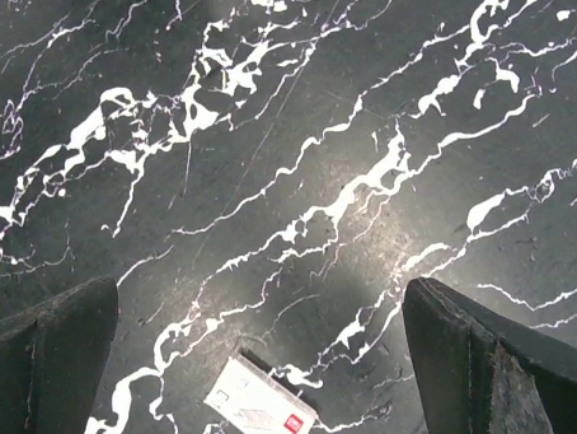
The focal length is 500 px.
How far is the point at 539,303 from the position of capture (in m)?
0.272

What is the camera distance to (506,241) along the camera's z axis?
0.909ft

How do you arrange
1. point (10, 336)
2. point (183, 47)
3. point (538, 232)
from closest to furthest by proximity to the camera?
point (10, 336) < point (538, 232) < point (183, 47)

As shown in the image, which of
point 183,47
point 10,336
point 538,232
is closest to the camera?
point 10,336

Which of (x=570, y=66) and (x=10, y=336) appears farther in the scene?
(x=570, y=66)

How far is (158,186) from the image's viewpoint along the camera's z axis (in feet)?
0.984

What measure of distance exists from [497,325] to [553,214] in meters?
0.205

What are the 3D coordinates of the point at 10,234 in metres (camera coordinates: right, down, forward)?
(-0.171, 0.011, 0.306)

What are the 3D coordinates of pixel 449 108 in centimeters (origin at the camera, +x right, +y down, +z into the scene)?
(9.2, -6.2, 28.7)

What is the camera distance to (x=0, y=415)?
8.5cm

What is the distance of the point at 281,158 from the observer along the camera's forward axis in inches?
11.58

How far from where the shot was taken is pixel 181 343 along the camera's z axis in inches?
11.39

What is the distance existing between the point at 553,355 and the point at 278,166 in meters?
0.223

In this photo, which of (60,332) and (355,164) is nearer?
(60,332)

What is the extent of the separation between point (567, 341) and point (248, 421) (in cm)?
17.8

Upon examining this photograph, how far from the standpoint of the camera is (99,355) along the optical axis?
0.438ft

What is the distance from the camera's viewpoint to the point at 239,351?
286 mm

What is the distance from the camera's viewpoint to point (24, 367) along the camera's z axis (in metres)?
0.093

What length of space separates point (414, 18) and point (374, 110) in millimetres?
60

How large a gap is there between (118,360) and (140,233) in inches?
2.99

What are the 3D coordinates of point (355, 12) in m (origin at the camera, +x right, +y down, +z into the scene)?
(0.040, -0.121, 0.299)

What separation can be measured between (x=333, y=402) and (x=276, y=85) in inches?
7.31

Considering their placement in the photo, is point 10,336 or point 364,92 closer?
point 10,336
